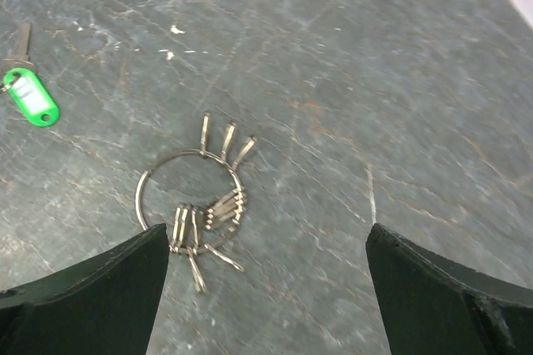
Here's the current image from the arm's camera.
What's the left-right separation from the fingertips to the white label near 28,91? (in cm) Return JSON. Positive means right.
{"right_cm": -18.0}
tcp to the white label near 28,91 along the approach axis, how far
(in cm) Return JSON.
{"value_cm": 13.8}
